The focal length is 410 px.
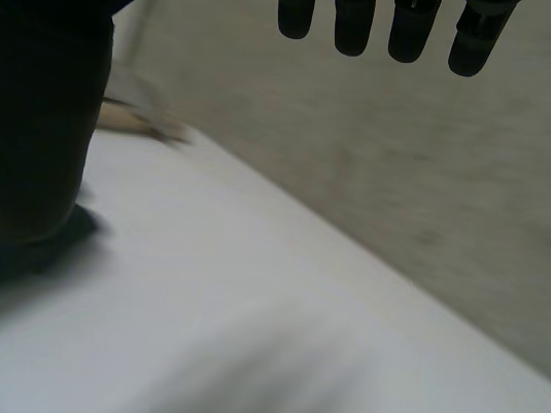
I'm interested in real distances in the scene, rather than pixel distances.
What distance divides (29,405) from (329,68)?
0.625 meters

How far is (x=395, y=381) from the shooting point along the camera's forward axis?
35.1 cm

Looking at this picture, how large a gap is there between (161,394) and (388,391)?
193 mm

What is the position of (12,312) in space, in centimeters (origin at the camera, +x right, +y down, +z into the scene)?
(-14.9, 6.0, 23.0)

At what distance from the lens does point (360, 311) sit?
44.0cm

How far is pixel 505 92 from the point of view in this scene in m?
0.546

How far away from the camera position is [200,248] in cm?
39.3

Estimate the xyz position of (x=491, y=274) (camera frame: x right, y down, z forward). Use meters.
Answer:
(0.303, 0.095, 0.564)

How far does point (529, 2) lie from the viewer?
20.76 inches

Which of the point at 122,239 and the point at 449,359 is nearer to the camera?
the point at 122,239

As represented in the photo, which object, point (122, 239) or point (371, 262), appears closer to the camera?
point (122, 239)

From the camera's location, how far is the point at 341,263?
548 mm

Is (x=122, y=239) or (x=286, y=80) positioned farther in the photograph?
(x=286, y=80)

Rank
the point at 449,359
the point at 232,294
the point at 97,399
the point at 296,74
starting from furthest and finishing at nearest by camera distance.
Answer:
the point at 296,74
the point at 449,359
the point at 232,294
the point at 97,399

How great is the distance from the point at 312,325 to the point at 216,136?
533mm

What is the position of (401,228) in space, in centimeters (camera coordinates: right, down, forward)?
(19.5, 3.3, 62.9)

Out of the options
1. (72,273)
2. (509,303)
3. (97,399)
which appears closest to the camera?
(97,399)

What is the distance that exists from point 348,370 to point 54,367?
21.8 cm

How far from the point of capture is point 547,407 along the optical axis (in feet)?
1.498

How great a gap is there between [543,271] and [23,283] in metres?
0.584

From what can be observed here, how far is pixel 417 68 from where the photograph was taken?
60.6cm

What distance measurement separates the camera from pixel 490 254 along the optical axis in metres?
0.564

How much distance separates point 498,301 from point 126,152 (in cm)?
54.1
